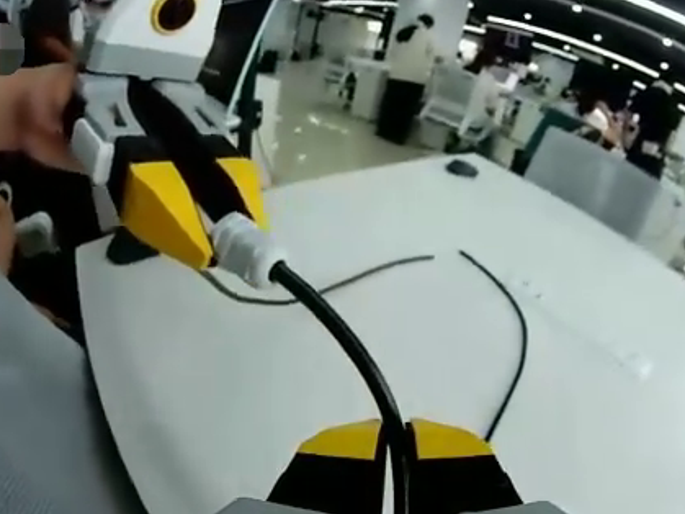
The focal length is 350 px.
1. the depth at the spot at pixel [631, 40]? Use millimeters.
Maybe 3247 mm.
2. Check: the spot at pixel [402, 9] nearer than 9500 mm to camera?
Yes.
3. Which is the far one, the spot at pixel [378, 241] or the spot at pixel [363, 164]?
The spot at pixel [363, 164] is further away.
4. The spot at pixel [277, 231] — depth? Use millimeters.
I'd say 566 mm.
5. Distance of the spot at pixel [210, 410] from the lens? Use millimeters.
Its depth is about 301 mm.
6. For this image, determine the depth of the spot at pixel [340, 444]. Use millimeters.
Estimated at 83 mm.
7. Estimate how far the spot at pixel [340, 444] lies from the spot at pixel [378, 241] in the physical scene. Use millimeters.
Estimated: 504 mm.
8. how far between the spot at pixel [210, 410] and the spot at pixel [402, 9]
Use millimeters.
roughly 6203 mm
